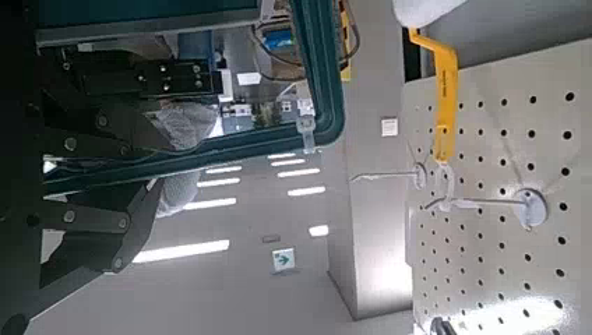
- camera-nearest of the spot at pixel column 352, row 112 and the spot at pixel column 330, row 207: The spot at pixel column 352, row 112.
- z offset the spot at pixel column 168, row 292 from the spot at pixel column 379, row 164: 83 centimeters.
- the spot at pixel column 224, row 200 vs the spot at pixel column 538, row 235 nearer camera: The spot at pixel column 538, row 235.
- depth at the spot at pixel column 316, row 284: 309 centimeters.
- Distance (the spot at pixel column 330, row 207, the spot at pixel column 316, row 284): 85 centimeters.
